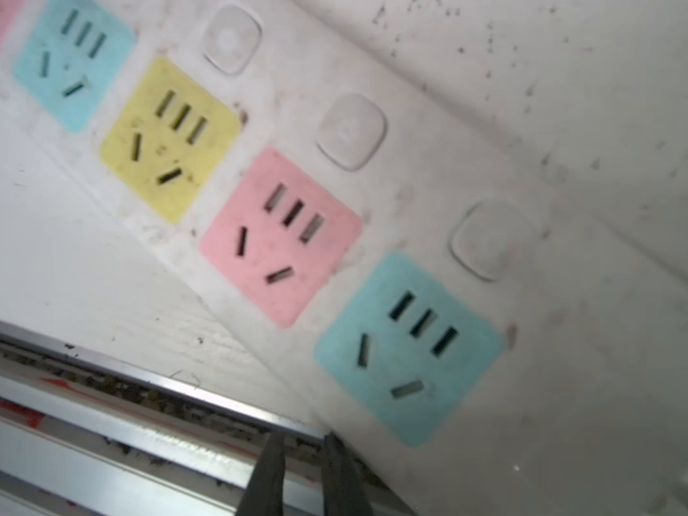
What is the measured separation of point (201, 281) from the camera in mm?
88

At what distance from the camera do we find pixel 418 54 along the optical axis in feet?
0.37

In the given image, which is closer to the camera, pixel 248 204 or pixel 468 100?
pixel 248 204

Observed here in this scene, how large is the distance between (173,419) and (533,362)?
12.8 centimetres

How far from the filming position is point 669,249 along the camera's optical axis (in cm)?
10.8

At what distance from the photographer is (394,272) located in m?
0.08

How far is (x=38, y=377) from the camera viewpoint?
0.13 m

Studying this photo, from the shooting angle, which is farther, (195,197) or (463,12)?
(463,12)

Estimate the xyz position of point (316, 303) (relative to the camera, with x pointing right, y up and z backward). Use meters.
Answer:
(-0.008, -0.011, -0.085)

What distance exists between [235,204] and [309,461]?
0.311 feet

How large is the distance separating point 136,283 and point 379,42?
122mm

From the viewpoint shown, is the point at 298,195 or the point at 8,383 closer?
the point at 298,195

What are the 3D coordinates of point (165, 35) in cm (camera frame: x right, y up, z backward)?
(-5.1, 5.9, -8.8)

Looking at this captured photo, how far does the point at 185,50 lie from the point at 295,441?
0.13 m

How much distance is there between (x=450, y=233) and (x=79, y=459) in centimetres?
16.2

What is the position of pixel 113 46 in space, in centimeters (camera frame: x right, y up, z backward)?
(-6.8, 5.9, -8.9)

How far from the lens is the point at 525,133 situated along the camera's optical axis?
0.11 meters

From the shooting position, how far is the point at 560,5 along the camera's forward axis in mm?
110

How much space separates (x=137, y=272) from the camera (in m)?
0.12

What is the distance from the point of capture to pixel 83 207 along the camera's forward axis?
122 millimetres

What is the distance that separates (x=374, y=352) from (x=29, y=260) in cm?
14.9
